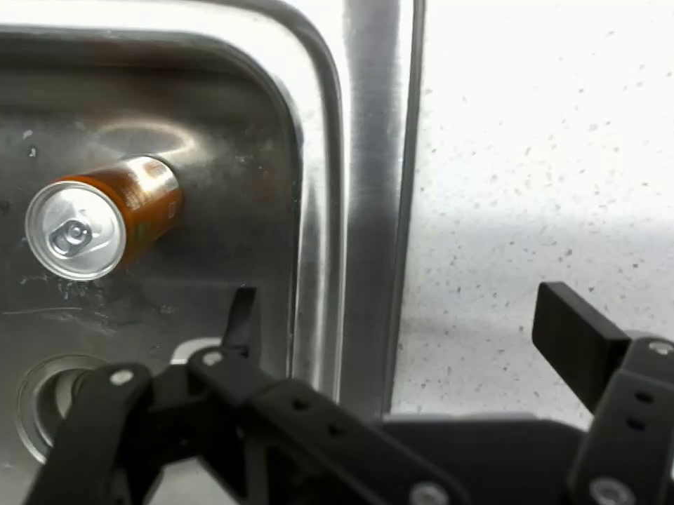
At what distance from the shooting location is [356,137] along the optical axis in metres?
0.22

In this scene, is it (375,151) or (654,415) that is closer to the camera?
(654,415)

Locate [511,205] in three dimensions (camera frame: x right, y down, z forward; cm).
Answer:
(7.9, -2.2, 24.1)

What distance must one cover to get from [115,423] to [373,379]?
0.17 meters

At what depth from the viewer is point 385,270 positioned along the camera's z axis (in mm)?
239

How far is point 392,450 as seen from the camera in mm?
80

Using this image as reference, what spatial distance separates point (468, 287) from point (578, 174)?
0.07 metres

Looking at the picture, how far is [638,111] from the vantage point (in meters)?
0.23

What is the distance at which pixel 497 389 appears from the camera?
26.5 centimetres

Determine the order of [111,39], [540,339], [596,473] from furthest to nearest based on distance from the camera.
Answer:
[111,39], [540,339], [596,473]

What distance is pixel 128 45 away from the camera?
0.21m

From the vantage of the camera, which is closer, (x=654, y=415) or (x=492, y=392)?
(x=654, y=415)

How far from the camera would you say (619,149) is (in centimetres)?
23.6

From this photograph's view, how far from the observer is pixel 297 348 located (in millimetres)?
248

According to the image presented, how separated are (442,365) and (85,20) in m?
0.22

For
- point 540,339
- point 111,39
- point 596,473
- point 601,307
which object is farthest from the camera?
point 601,307

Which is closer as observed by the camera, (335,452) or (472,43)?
(335,452)

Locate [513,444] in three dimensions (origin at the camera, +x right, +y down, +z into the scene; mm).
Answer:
(31, 34, 94)

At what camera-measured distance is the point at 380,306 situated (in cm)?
24.4

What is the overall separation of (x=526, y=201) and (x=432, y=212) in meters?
0.04

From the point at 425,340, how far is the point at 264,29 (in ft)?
0.53

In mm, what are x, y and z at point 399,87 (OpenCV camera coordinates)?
(26, -69, 217)

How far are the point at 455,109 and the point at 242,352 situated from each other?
0.510 ft
